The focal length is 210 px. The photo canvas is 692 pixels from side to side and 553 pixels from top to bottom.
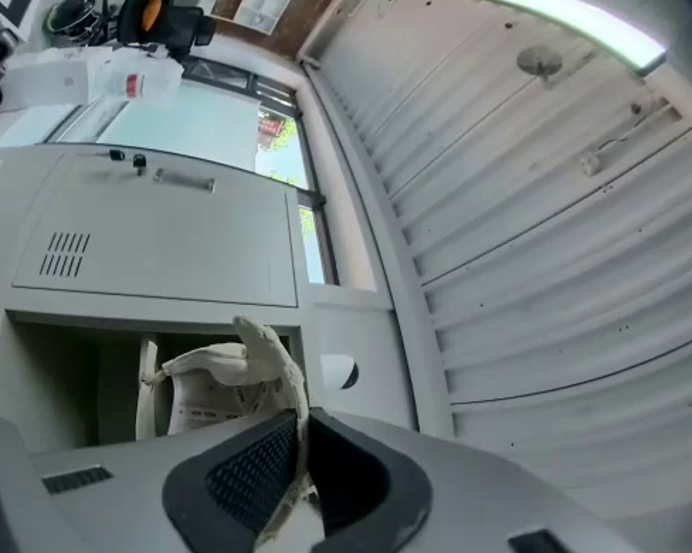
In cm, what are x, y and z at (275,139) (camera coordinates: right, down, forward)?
(-68.8, -148.1, 203.5)

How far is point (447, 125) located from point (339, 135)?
106.0cm

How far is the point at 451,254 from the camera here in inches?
49.04

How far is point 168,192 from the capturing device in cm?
26.6

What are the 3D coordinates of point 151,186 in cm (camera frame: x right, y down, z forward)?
(-30.3, -15.8, 25.0)

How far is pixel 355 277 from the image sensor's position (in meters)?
1.38

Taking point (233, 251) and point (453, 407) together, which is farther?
point (453, 407)

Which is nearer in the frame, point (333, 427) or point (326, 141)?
point (333, 427)

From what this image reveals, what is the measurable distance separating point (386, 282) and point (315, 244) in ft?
2.03

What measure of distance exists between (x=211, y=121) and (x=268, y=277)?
2.24 meters

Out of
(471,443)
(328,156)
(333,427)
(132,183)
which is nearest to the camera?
(333,427)

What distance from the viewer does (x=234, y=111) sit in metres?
1.84

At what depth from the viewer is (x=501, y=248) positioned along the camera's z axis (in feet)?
3.39

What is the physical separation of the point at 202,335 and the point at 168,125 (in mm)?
2105

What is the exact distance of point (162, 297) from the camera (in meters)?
0.21

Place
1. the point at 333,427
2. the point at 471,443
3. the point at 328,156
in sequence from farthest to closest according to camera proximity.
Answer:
the point at 328,156, the point at 471,443, the point at 333,427

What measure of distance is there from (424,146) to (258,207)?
5.135 feet

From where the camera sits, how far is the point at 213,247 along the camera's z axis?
0.28 m

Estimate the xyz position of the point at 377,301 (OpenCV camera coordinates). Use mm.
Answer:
(178, 135, 1190)

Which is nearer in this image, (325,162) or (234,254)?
(234,254)

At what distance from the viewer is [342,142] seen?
1.92 meters

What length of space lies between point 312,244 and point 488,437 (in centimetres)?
162.8

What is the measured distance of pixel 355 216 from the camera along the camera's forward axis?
58.05 inches
